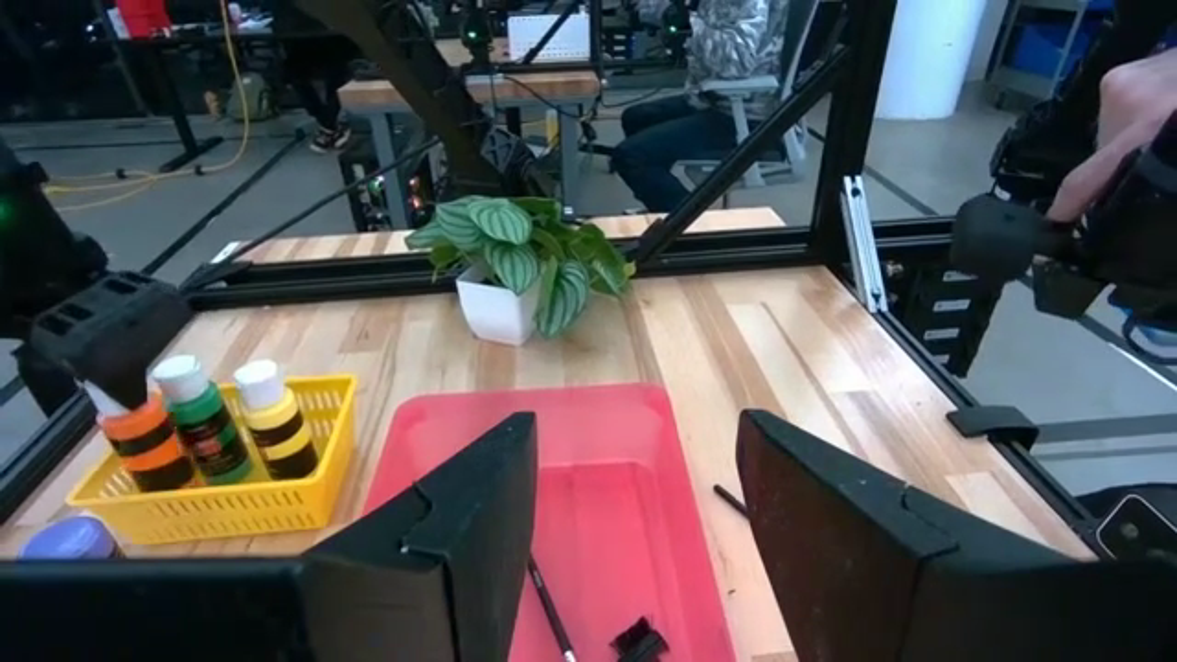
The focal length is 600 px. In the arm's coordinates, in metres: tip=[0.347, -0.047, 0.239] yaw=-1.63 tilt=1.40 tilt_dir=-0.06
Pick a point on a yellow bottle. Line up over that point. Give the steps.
Yellow bottle: pixel (276, 414)
Going straight down, the gripper lands: below the image
Gap right in the image ≈ -0.230 m
Gap up in the image ≈ 0.235 m
Image right, in the arm's axes = (cos(yaw), sin(yaw)) = (cos(-1.63), sin(-1.63)) = (-0.059, -0.998)
Image up, in the arm's axes = (-sin(yaw), cos(yaw)) = (0.998, -0.059)
Move = gap right × image right + gap up × image up = -0.230 × (-0.059, -0.998) + 0.235 × (0.998, -0.059) = (0.248, 0.216) m
New position = tip + move = (0.347, -0.047) + (0.248, 0.216) = (0.595, 0.169) m
Distance to move = √(0.248² + 0.216²) = 0.329 m
Lined up before the move (within 0.02 m)? 0.329 ≥ 0.02, so no
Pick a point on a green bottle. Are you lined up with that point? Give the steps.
Green bottle: pixel (203, 427)
Going straight down, the gripper lands: below the image
Gap right in the image ≈ -0.285 m
Gap up in the image ≈ 0.237 m
Image right, in the arm's axes = (cos(yaw), sin(yaw)) = (cos(-1.63), sin(-1.63)) = (-0.059, -0.998)
Image up, in the arm's axes = (-sin(yaw), cos(yaw)) = (0.998, -0.059)
Move = gap right × image right + gap up × image up = -0.285 × (-0.059, -0.998) + 0.237 × (0.998, -0.059) = (0.253, 0.270) m
New position = tip + move = (0.347, -0.047) + (0.253, 0.270) = (0.600, 0.223) m
Distance to move = √(0.253² + 0.270²) = 0.370 m
Lined up (within 0.02 m)? 0.370 ≥ 0.02, so no
